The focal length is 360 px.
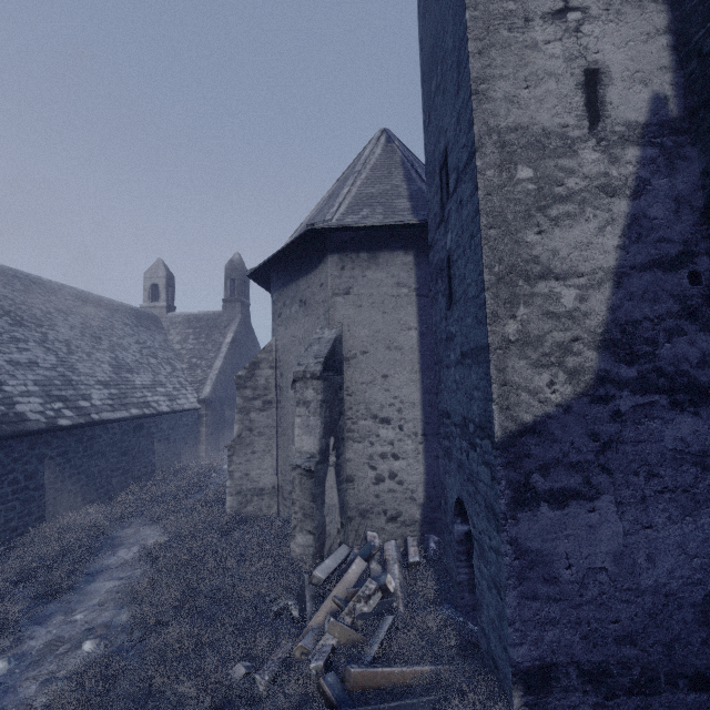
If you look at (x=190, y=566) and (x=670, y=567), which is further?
(x=190, y=566)

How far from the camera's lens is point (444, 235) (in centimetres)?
596

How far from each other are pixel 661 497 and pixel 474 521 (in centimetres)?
204

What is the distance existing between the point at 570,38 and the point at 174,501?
13.8m

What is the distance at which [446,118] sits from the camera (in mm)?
5508

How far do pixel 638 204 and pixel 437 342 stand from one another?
3600mm

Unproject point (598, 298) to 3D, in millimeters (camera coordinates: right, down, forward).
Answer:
(2666, -613, 3887)

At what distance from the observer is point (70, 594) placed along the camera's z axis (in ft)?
21.7

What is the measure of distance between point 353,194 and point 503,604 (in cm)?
872

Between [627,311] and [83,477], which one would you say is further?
[83,477]

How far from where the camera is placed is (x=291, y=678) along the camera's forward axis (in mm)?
4109

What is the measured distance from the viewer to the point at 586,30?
13.8 ft

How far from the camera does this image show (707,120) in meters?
3.86

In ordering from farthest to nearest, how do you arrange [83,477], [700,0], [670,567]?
[83,477]
[700,0]
[670,567]

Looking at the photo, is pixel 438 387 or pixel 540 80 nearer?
pixel 540 80

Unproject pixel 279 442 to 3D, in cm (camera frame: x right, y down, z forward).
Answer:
(-221, 254, 1034)

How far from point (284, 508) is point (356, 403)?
4226 millimetres

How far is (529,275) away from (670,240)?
1.58 meters

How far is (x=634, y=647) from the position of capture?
3.53 meters

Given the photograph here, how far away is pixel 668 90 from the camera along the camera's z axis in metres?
4.09

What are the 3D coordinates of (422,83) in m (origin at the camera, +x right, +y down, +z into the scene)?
(1.44, -5.84, 7.64)

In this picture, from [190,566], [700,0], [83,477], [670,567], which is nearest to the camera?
[670,567]

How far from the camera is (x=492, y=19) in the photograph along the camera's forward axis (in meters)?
4.29
